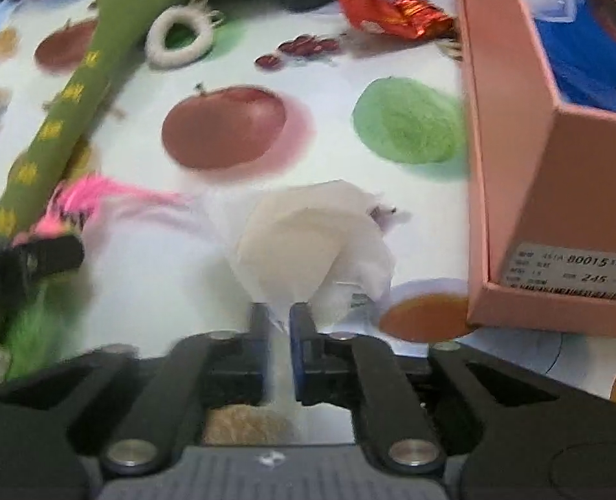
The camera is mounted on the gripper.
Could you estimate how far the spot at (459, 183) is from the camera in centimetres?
26.2 cm

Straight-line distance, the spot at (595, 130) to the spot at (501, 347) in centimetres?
11.5 cm

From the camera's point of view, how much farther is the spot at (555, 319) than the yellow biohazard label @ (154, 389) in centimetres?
This image doesn't seem to have a yellow biohazard label in it.

